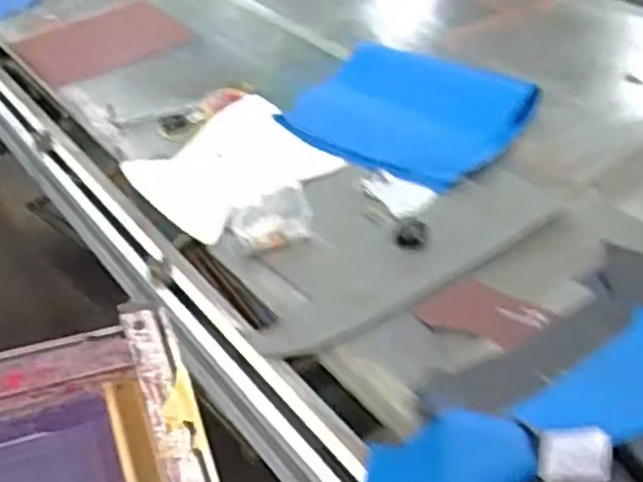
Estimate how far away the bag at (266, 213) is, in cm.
116.9
